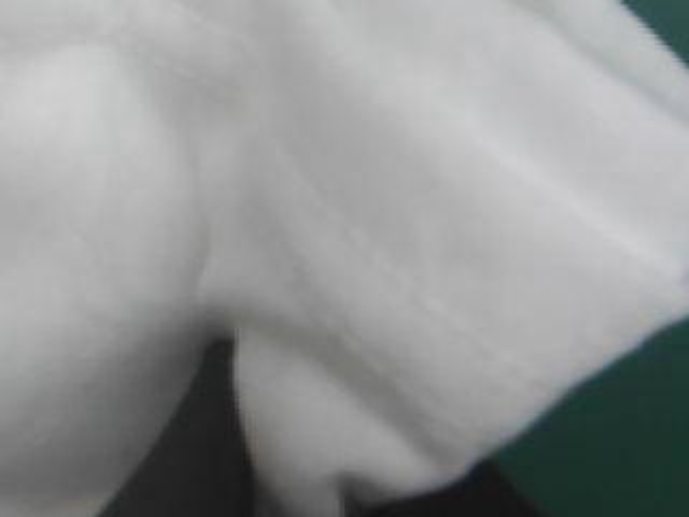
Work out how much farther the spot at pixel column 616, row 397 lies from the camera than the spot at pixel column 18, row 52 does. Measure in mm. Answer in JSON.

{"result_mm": 36}

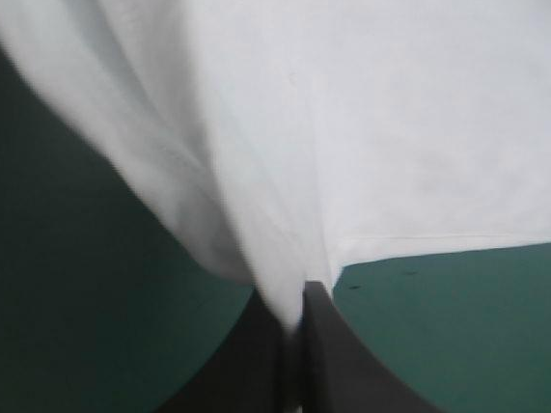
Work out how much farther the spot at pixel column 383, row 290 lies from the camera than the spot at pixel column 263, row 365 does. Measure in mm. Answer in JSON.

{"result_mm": 181}

